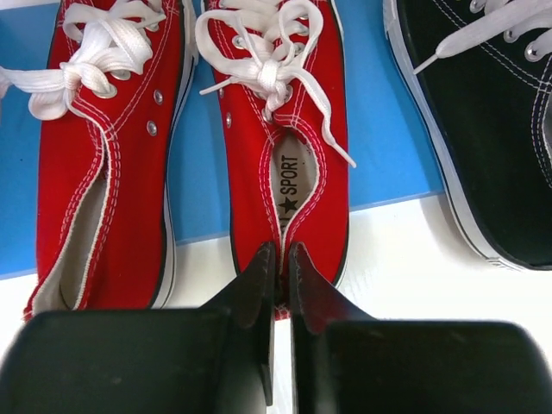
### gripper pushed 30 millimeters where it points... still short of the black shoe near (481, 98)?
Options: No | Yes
Yes

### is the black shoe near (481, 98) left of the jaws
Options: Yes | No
No

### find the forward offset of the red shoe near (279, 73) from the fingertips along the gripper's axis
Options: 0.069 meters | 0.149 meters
0.069 meters

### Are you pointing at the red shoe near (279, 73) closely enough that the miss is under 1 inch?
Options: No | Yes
No

